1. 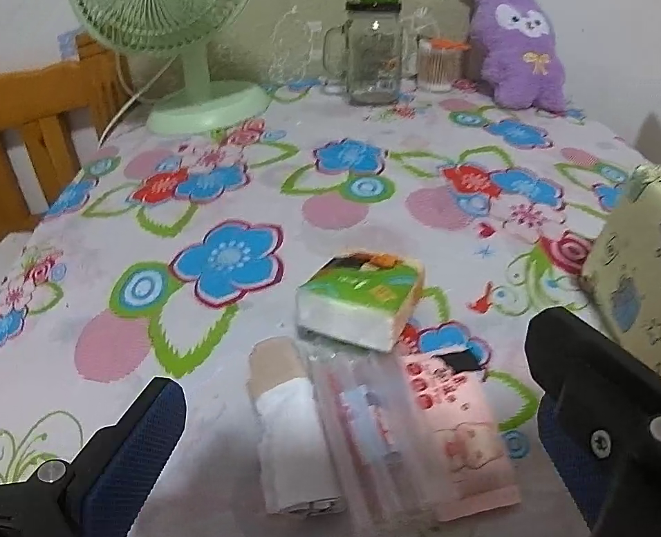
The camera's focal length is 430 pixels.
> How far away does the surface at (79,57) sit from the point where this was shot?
532mm.
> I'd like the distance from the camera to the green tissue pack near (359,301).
204mm.
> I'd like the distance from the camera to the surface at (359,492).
158mm.
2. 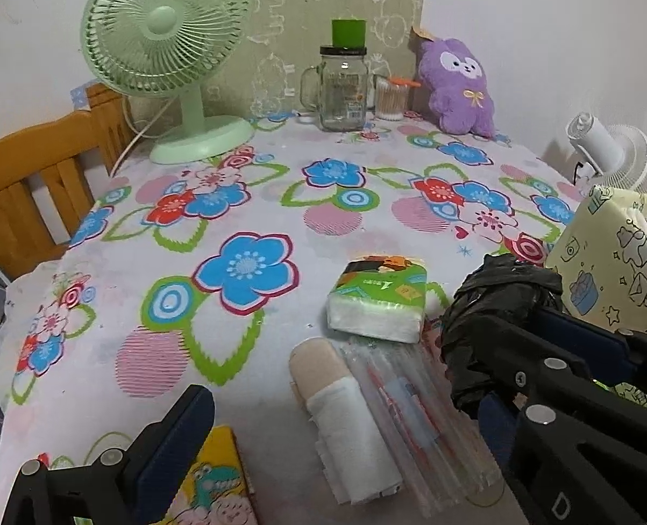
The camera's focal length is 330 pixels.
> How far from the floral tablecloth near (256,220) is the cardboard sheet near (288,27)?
421mm.
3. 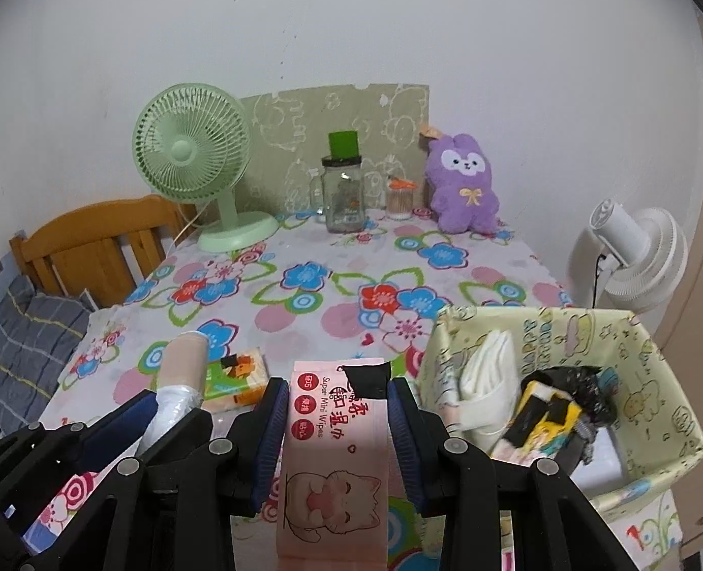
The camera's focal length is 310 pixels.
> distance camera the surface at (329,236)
570mm.
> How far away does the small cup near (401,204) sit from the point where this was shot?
608mm.
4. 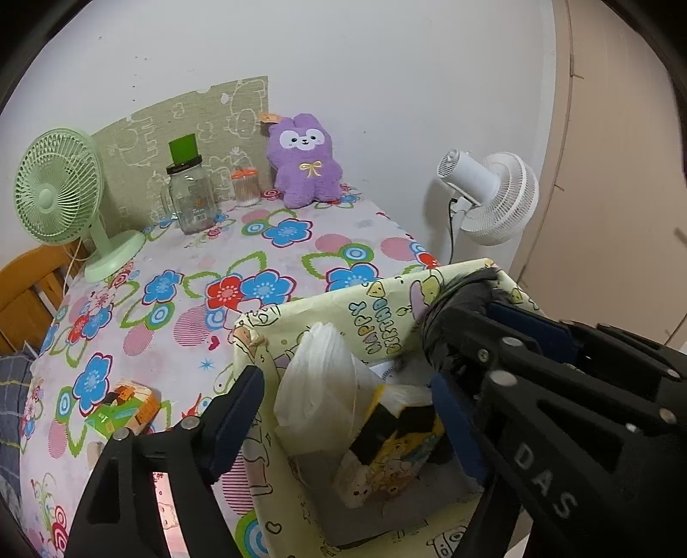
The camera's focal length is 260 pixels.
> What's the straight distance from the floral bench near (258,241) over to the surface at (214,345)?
203mm.
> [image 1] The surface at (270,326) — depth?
249mm.
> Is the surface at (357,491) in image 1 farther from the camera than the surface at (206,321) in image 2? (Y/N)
N.
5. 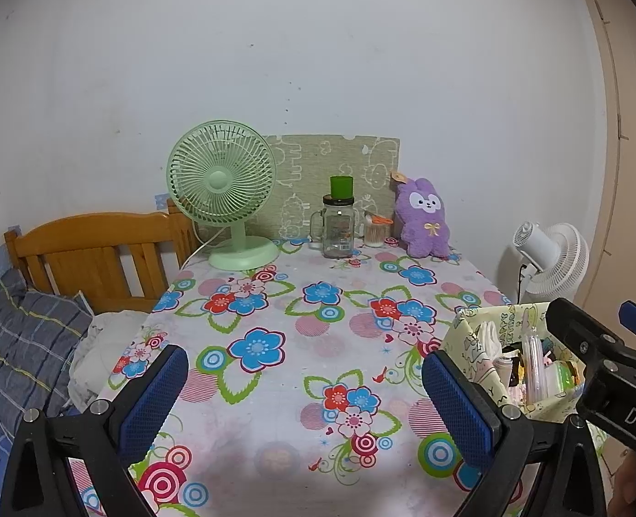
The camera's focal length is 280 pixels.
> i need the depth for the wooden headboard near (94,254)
704mm.
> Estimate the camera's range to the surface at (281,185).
722mm.
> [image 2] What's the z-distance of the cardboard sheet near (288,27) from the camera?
483mm.
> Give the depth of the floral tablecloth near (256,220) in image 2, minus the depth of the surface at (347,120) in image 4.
-215mm.
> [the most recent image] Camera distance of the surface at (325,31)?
556mm.
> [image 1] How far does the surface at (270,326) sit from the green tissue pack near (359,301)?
69mm.
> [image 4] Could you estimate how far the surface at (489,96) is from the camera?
550mm.
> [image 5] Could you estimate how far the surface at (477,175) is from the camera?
740mm.
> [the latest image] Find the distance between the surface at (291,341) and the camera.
399mm.
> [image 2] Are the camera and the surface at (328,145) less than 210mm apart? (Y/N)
N.
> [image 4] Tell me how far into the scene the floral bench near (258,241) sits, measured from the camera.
396mm.
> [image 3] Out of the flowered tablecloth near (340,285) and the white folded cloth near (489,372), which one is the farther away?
The flowered tablecloth.
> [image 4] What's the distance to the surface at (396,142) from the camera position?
600mm.
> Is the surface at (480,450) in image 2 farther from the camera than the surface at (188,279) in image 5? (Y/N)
N.
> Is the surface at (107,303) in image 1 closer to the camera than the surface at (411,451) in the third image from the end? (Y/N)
N.
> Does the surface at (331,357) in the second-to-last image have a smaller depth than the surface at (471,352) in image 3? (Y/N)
Y.
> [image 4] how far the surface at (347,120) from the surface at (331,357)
596mm.
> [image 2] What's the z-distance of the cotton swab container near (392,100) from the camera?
535mm.
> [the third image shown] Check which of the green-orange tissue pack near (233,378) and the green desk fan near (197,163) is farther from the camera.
The green desk fan.
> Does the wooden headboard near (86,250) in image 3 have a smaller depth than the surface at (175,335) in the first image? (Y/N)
N.
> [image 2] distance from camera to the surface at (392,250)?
269mm.
